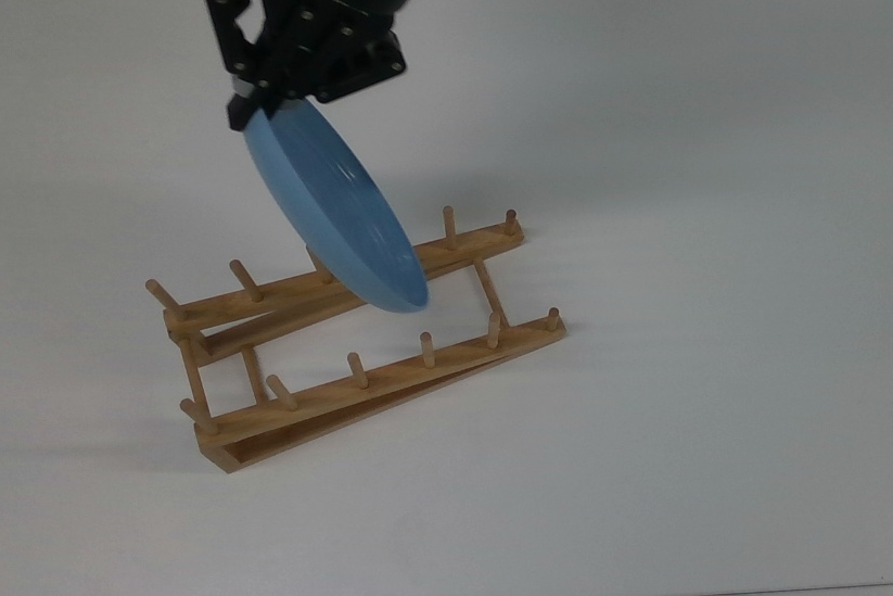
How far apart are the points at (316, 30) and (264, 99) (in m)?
0.062
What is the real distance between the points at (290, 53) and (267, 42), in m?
0.015
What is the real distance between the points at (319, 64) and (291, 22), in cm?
3.7
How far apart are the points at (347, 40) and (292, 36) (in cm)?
3.1
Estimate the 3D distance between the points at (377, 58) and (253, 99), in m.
0.077
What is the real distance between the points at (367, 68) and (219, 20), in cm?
9.2
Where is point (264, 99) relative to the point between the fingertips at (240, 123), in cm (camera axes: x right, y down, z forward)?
1.9, -1.3, -1.5
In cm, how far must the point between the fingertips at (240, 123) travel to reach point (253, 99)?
3.2
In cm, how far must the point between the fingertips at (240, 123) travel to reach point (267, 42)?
6.9
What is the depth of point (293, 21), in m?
0.528
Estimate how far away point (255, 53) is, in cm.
56.1
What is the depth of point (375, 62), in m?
0.575
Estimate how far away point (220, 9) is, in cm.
51.7
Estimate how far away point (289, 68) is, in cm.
57.9
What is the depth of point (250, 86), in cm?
56.9
